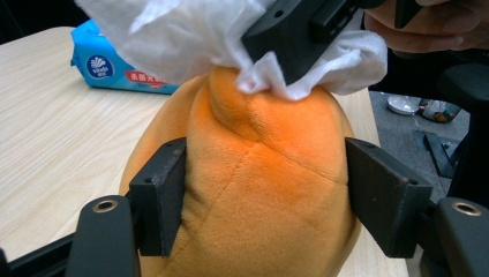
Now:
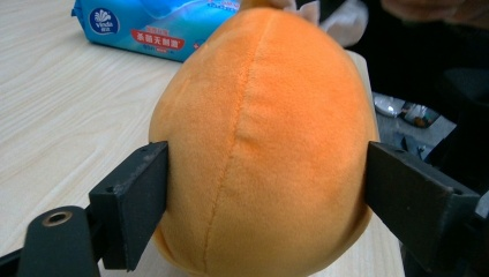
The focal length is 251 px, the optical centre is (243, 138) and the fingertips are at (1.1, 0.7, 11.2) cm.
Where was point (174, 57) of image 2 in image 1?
[168, 91]
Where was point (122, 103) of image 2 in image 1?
[119, 144]
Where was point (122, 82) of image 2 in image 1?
[119, 122]
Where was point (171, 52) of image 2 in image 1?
[164, 87]
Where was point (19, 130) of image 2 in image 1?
[22, 183]
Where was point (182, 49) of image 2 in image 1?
[174, 83]
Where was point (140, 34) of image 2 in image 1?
[133, 74]
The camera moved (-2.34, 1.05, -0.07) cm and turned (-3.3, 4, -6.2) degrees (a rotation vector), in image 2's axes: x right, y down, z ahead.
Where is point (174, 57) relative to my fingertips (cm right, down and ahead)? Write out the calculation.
Same point in image 1: (168, 91)
Lens distortion: small
Without the rotation = (168, 91) rotated by (3.3, -4, 6.2) degrees = (154, 65)
Parallax in x = 154 - 174 = -20 px
Pixels from centre = 154 - 243 = -89 px
Depth = (focal length × move right - pixels from centre × move ahead) / parallax = (251 × (-2.34) - (-89) × (-0.07)) / (-20) = (-587.34 - 6.23) / (-20) = -593.57 / (-20) = 29.7 cm
Right of the camera = (x - centre x) × depth / focal length = (174 - 243) × 29.7 / 251 = -8.2 cm
Down from the camera = (y - centre y) × depth / focal length = (57 - 138) × 29.7 / 251 = -9.6 cm
From the fingertips = (right, down, depth) - fingertips = (-8.2, -9.6, 29.7) - (1.1, 0.7, 11.2) = (-9.3, -10.3, 18.5) cm
If I closed now, would that point be between the fingertips? no
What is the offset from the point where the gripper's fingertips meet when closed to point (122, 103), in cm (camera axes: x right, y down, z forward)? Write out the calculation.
Same point in image 1: (119, 144)
Lens distortion: small
Without the rotation = (119, 144) rotated by (3.3, -4, 6.2) degrees = (97, 115)
Parallax in x = 97 - 122 = -25 px
Pixels from centre = 97 - 243 = -146 px
Depth = (focal length × move right - pixels from centre × move ahead) / parallax = (251 × (-2.34) - (-146) × (-0.07)) / (-25) = (-587.34 - 10.22) / (-25) = -597.56 / (-25) = 23.9 cm
Right of the camera = (x - centre x) × depth / focal length = (122 - 243) × 23.9 / 251 = -11.5 cm
Down from the camera = (y - centre y) × depth / focal length = (103 - 138) × 23.9 / 251 = -3.3 cm
From the fingertips = (right, down, depth) - fingertips = (-11.5, -3.3, 23.9) - (1.1, 0.7, 11.2) = (-12.6, -4.0, 12.7) cm
If I closed now, would that point be between the fingertips? no
